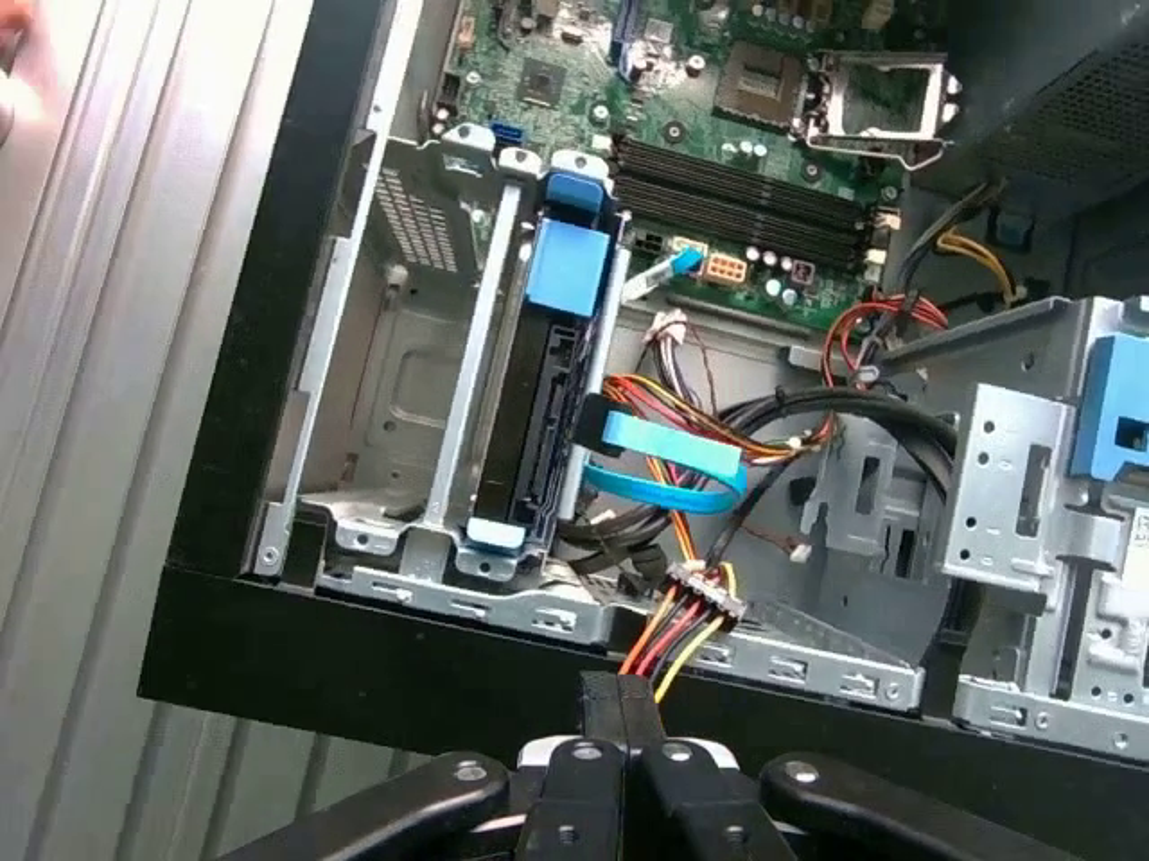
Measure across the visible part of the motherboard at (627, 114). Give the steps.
True size ~ 24.9 cm
Endpoints: (445, 73), (904, 176)
Size in the image = sqrt((904 - 445)**2 + (176 - 73)**2) = 470 px
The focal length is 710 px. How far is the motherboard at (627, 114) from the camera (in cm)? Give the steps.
Distance = focal length * true size / size in the image = 710 * 24.9 / 470 = 37.6 cm
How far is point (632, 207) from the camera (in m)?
0.366
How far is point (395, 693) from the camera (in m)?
0.193
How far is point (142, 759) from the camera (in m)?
0.357
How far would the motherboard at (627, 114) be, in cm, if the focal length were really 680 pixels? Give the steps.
Distance = focal length * true size / size in the image = 680 * 24.9 / 470 = 36.0 cm
